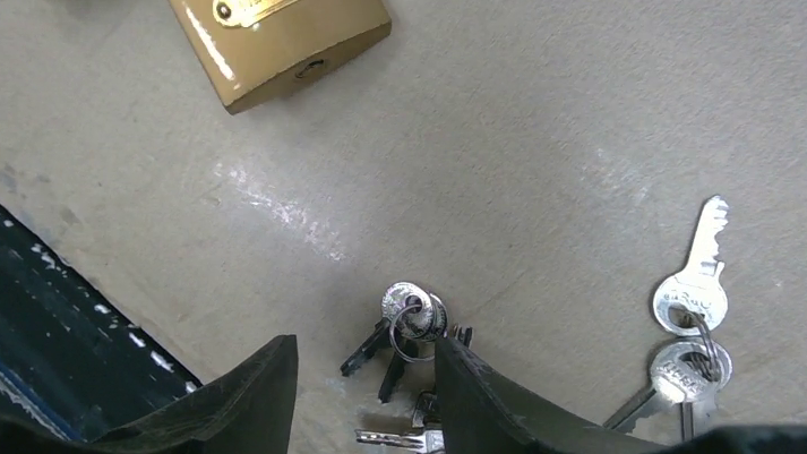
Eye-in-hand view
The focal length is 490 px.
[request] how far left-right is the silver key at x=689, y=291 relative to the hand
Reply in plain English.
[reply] Laterally, the silver key at x=689, y=291 lies away from the gripper tips by 9.4 cm to the right.
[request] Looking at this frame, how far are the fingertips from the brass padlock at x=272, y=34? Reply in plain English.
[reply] The brass padlock at x=272, y=34 sits 9.6 cm from the gripper's fingertips.
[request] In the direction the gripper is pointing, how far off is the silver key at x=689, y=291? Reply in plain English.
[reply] The silver key at x=689, y=291 lies ahead of the gripper tips, along the gripper axis, by 0.8 cm.
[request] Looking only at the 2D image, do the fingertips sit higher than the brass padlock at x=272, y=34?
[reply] No.
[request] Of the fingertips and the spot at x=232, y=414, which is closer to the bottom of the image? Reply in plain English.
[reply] The spot at x=232, y=414 is nearer the bottom of the image than the fingertips.
